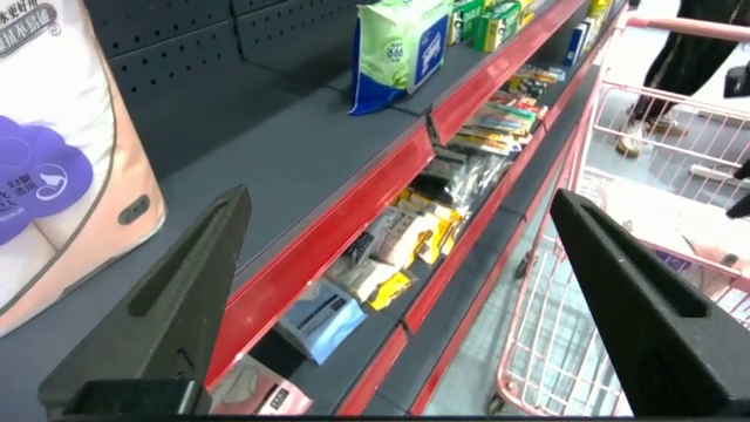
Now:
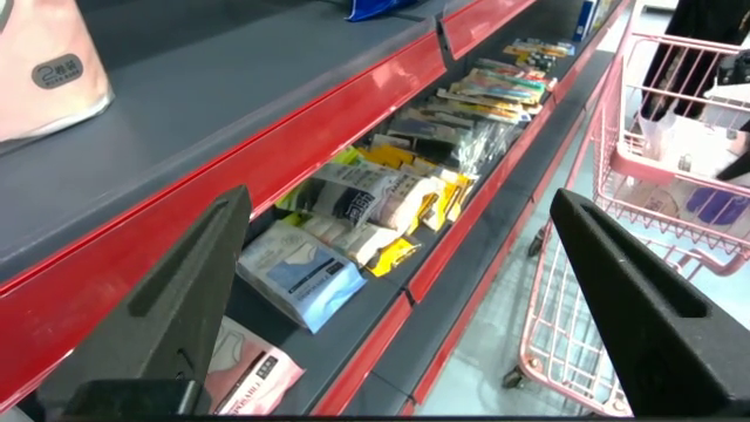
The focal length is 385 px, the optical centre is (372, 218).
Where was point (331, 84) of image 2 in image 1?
[339, 197]
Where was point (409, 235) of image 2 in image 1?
[406, 269]
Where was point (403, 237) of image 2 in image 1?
[400, 271]
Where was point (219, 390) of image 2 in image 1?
hidden
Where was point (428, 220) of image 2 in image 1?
[423, 255]
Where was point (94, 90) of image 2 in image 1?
[156, 214]
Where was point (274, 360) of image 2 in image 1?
[286, 392]
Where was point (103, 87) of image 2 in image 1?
[161, 208]
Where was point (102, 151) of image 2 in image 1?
hidden
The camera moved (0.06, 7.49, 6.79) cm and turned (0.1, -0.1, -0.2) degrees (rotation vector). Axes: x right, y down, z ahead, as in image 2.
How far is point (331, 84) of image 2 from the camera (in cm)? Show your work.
In image 1: (339, 197)
Lens distortion: small
Corrected for the turn = (339, 197) rotated by (-0.1, 0.1, 0.2) degrees = (340, 198)
Parallax in y = 198 - 84 = 114 px
Pixels from centre = 198 - 218 = -20 px
Depth = (focal length * move down - pixels from centre * move ahead) / parallax = (385 * 7.49 - (-20) * 6.79) / 114 = (2883.65 - (-135.8)) / 114 = 3019.45 / 114 = 26.5 cm
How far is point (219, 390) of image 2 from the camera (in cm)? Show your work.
In image 1: hidden, so can't triangulate
Depth ~ 50.0 cm
